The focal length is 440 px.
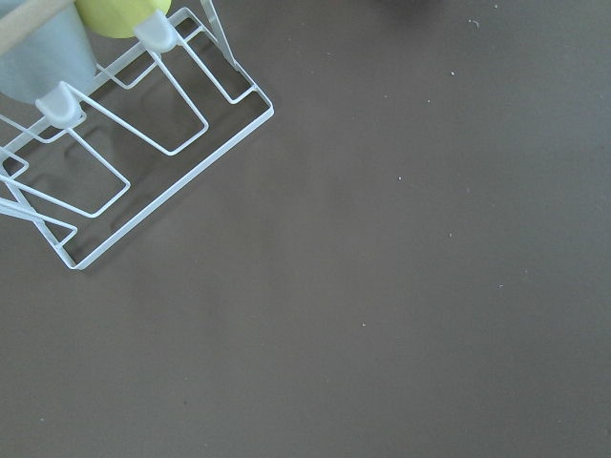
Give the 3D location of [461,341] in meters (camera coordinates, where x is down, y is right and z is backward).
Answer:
(0.093, 0.131, -0.375)

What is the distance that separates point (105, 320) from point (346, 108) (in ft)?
0.934

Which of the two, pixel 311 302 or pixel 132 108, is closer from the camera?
pixel 311 302

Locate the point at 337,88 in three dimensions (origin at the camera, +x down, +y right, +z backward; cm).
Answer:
(-13.2, 2.9, -40.9)

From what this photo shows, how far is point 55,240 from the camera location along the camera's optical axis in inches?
15.55

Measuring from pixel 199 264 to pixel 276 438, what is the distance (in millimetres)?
160

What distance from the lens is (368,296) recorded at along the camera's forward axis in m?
0.382

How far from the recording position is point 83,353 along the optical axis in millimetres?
383

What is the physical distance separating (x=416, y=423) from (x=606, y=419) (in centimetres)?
15.6

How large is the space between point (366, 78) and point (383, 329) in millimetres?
227

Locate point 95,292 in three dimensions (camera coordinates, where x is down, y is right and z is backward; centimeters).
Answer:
(5.4, -18.5, -39.0)

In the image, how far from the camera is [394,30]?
16.33 inches

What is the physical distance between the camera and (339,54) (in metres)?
0.413

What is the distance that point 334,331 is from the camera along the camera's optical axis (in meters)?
0.379

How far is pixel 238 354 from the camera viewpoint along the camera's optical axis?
0.379 m

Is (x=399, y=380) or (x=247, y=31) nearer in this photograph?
(x=399, y=380)

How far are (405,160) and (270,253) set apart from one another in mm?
146

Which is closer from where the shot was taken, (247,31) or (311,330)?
(311,330)

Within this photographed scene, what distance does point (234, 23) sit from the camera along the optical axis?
421 mm

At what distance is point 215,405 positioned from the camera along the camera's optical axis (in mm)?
374

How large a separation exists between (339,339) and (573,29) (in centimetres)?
35.7
